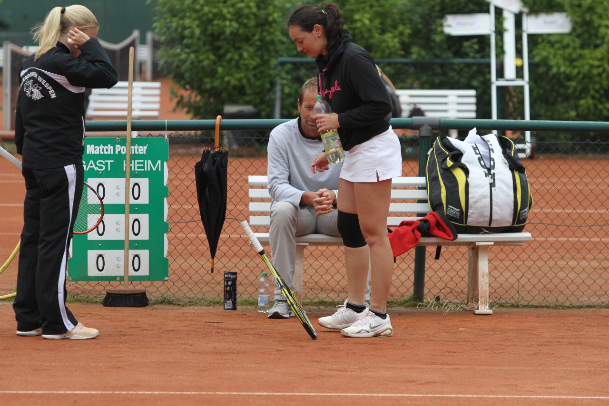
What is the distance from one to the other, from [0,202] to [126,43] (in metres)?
24.7

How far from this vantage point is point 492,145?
11.4m

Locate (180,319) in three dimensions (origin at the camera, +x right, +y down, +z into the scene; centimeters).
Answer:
(-84, 79, 1057)

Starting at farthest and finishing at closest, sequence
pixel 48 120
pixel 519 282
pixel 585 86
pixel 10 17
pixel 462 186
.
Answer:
pixel 10 17
pixel 585 86
pixel 519 282
pixel 462 186
pixel 48 120

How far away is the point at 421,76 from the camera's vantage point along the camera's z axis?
112ft

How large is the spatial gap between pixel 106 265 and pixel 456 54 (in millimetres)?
23951

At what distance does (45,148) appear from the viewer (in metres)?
8.75

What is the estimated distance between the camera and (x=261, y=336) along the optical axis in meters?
9.47

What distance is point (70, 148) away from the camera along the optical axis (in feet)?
29.0

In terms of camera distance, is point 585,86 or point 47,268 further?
point 585,86

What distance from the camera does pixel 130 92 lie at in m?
11.2

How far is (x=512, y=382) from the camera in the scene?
745 centimetres

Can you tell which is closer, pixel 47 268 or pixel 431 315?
pixel 47 268

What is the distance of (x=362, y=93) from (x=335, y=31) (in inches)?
20.2

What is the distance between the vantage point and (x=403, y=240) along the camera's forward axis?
10.7 m

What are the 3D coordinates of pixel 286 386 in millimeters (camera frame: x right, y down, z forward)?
(-81, 832, 7109)

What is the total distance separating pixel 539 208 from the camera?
70.8 ft

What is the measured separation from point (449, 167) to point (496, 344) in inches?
82.1

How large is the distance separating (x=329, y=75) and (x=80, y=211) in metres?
2.98

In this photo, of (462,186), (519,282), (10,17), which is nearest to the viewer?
(462,186)

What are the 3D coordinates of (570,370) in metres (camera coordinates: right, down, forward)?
(1.36, 0.86, 8.05)

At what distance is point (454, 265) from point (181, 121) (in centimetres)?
445

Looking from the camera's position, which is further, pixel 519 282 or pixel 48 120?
pixel 519 282
